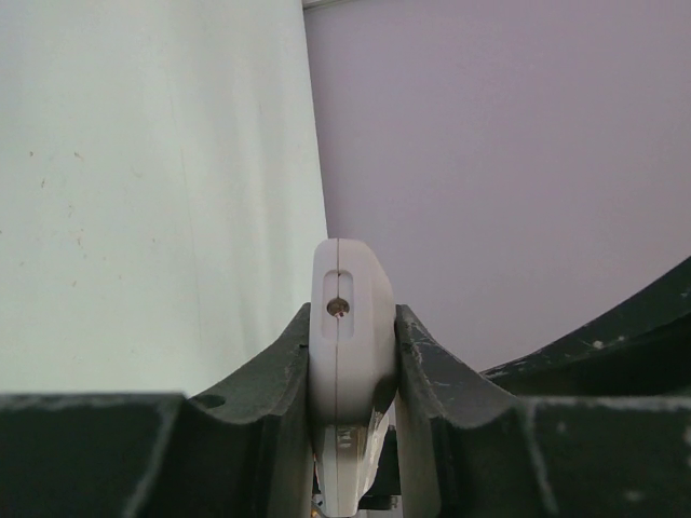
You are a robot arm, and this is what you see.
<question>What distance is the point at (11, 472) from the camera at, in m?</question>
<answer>Roughly 0.03 metres.</answer>
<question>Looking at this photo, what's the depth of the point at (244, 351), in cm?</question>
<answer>Roughly 50 centimetres.</answer>
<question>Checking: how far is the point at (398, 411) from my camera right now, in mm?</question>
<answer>Roughly 116 millimetres.</answer>
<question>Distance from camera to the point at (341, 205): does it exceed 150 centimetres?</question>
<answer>No.</answer>
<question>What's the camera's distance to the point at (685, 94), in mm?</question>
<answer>Roughly 745 millimetres.</answer>
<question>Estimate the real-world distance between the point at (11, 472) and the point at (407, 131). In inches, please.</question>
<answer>Roughly 35 inches.</answer>
